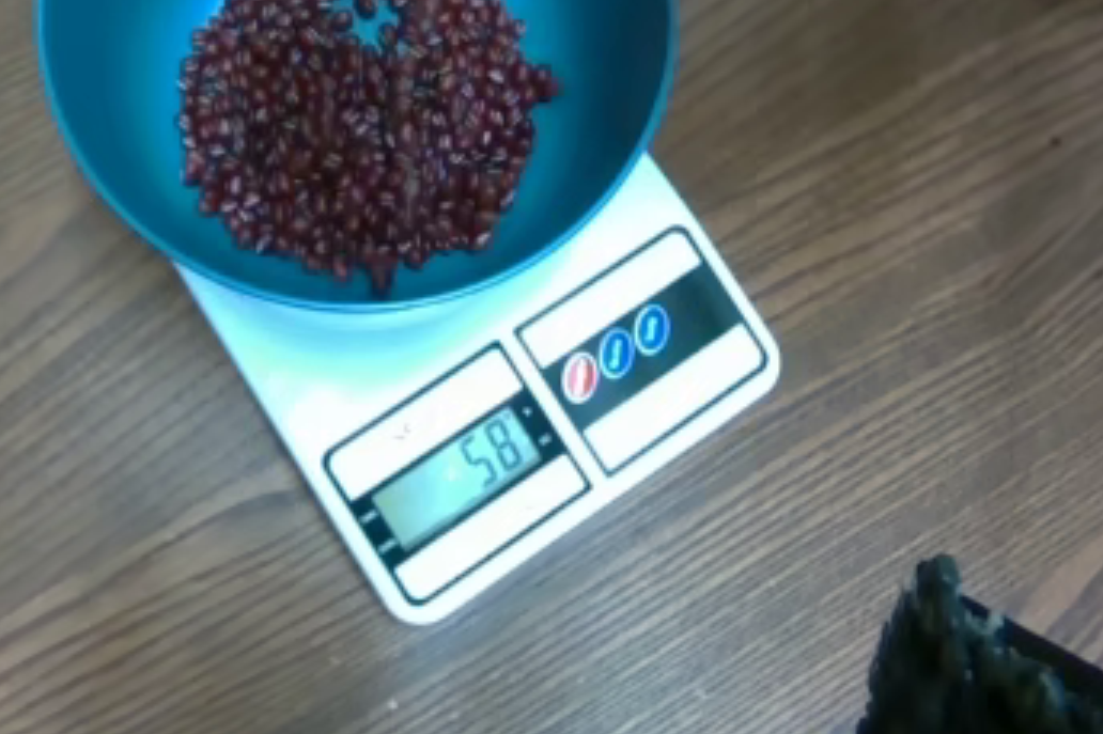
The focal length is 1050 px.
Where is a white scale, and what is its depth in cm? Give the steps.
Location: (479, 411)
Endpoints: (294, 457), (689, 211)
Span in the image = sqrt((689 - 294)^2 + (457 - 211)^2) = 465 px
Physical span ≈ 15.2 cm
Distance = focal length * physical span / span in the image = 1050 * 15.2 / 465 = 34.3 cm
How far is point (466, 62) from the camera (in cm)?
32.7
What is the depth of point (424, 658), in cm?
32.9
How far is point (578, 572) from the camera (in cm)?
33.8
